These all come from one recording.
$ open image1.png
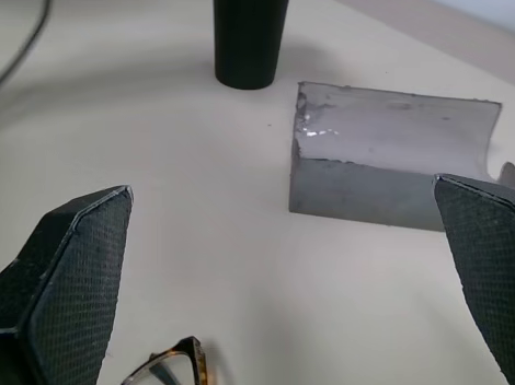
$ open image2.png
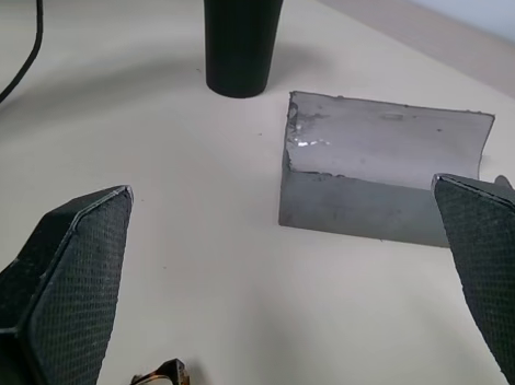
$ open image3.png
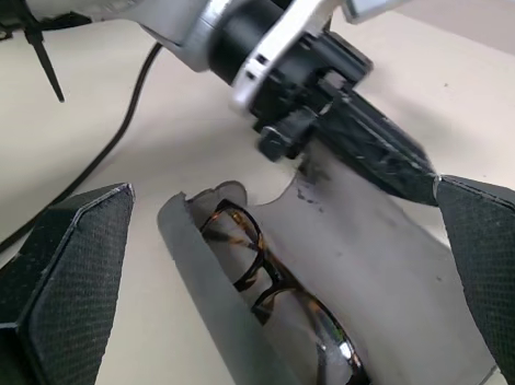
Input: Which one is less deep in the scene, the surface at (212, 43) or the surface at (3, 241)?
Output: the surface at (212, 43)
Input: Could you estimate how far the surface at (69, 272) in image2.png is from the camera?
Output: approximately 0.067 m
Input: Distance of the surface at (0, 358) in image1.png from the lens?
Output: approximately 0.056 m
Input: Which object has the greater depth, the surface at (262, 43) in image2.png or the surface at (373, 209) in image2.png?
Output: the surface at (262, 43) in image2.png
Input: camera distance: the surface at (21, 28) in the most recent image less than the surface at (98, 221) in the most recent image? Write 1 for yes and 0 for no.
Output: 0
